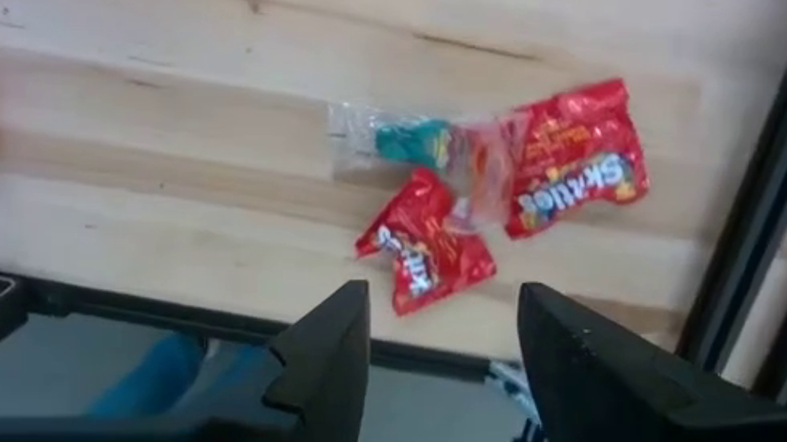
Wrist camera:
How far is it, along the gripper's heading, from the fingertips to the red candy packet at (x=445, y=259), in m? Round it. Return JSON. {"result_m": 0.17}
